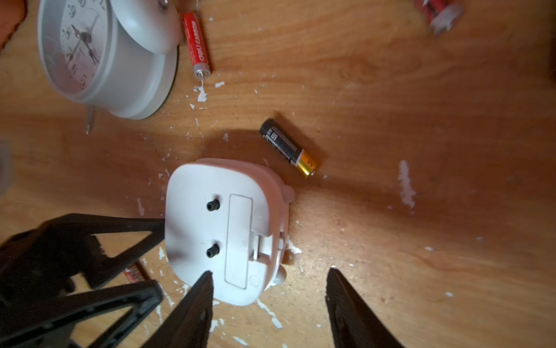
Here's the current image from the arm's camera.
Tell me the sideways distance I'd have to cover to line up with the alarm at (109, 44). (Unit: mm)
120 millimeters left.
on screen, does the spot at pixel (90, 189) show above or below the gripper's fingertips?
In the 2D image, the spot at pixel (90, 189) is above the gripper's fingertips.
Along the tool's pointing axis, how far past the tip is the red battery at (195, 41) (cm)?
12.6 centimeters.
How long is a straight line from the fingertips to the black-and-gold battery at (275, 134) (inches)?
3.4 inches.
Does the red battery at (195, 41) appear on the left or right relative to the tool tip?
Left.
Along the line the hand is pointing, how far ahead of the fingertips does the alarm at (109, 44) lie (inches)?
3.9 inches.
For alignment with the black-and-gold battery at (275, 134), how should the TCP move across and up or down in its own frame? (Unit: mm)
1 millimeter right and 47 millimeters up.
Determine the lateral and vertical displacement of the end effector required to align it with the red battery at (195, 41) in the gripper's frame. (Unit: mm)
It's 65 millimeters left and 104 millimeters up.
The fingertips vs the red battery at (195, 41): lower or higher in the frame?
The fingertips are lower in the frame.
